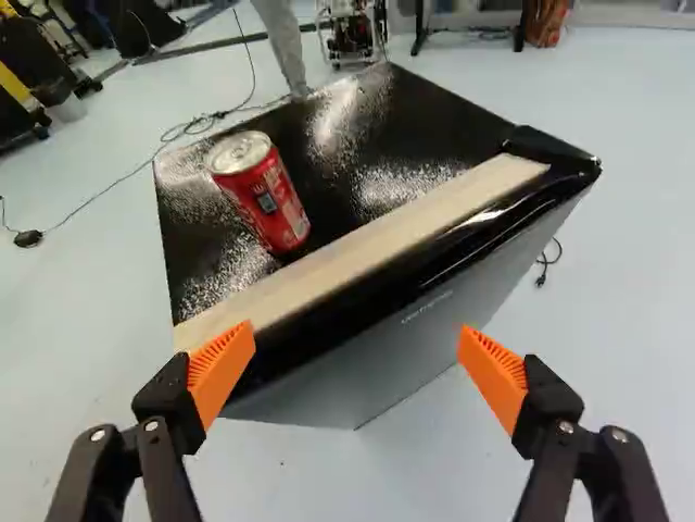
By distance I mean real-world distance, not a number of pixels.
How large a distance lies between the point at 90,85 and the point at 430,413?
5115mm

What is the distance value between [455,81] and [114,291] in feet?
8.957

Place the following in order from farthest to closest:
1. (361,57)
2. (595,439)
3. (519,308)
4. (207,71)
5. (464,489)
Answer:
(207,71) > (361,57) > (519,308) > (464,489) > (595,439)

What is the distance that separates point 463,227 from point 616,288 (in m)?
1.176

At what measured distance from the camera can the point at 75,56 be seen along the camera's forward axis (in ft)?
14.683

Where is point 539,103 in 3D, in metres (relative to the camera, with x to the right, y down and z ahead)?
(1.232, -1.154, 1.745)

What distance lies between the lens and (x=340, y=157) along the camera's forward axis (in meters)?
0.373

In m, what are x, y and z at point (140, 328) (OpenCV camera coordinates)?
(-1.011, 0.259, 1.187)

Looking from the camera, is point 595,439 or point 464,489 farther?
point 464,489

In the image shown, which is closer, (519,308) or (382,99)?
(382,99)

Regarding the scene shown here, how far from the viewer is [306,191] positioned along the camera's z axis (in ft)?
1.152

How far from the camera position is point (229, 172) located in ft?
0.798

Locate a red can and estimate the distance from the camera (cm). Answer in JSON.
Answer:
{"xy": [263, 196], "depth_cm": 26.5}

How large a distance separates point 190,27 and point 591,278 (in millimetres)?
6309

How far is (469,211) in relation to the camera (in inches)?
10.83

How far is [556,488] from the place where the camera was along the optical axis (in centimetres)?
8.5

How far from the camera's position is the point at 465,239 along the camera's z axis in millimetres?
270

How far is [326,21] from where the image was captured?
221.3 cm
